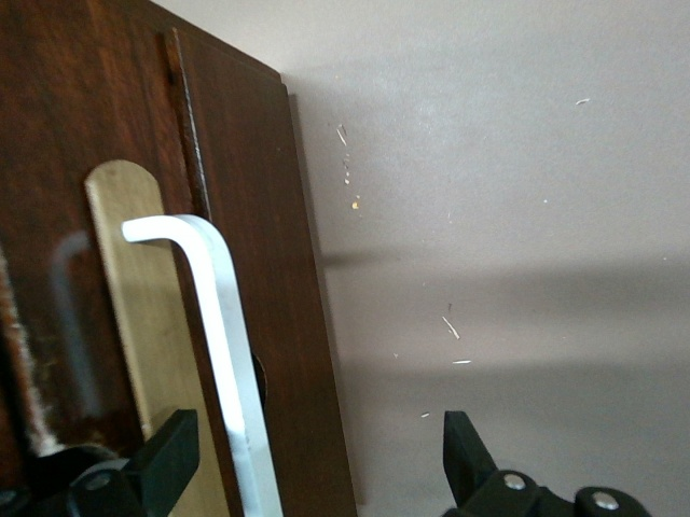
The in-plane displacement between the gripper axis and the white bar located at (233, 346) amounts to 27 mm to the left and 37 mm up.
